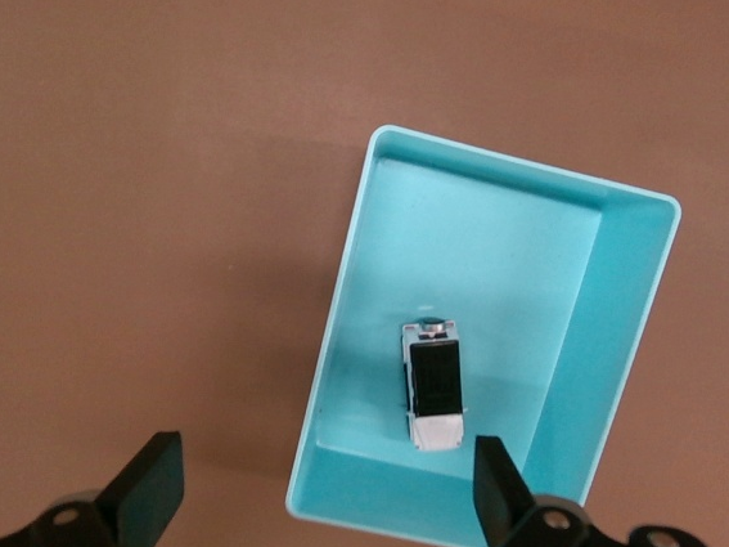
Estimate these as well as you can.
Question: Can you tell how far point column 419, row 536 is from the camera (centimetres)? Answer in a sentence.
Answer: The depth is 40.9 cm.

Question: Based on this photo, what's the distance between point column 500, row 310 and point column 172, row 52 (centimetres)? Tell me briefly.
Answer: Around 38.5 cm.

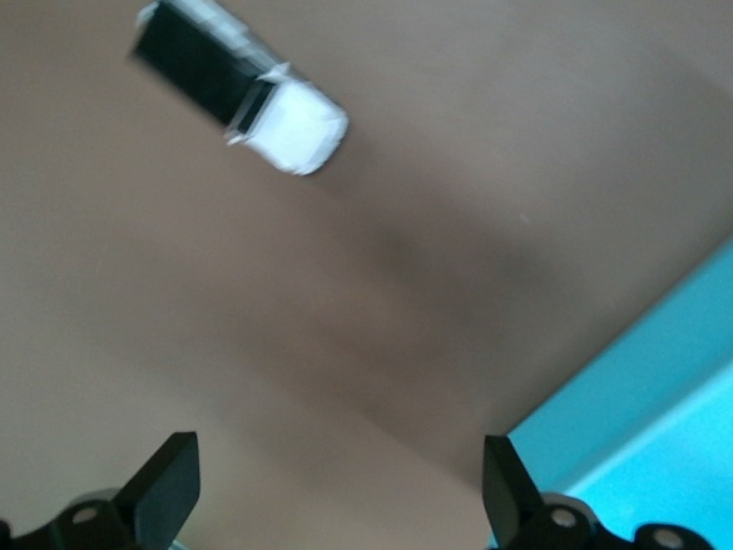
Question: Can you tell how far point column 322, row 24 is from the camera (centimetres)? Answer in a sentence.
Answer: The depth is 30.3 cm.

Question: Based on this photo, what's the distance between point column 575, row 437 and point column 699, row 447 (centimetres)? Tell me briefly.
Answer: Around 13.8 cm.

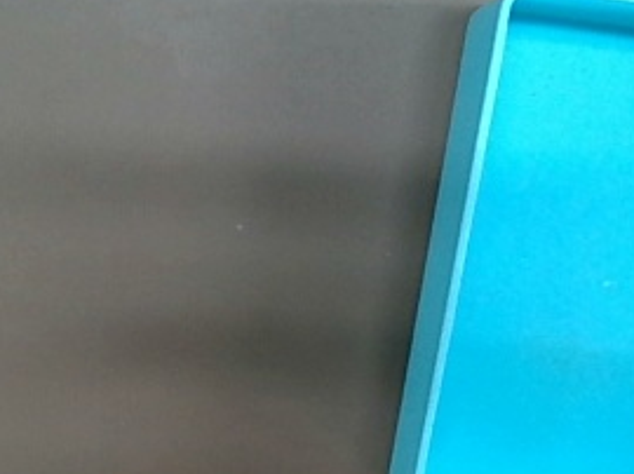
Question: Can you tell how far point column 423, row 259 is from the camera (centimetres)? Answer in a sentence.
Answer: The depth is 54.1 cm.

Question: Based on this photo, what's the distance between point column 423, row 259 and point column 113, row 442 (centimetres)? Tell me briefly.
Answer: Around 22.1 cm.

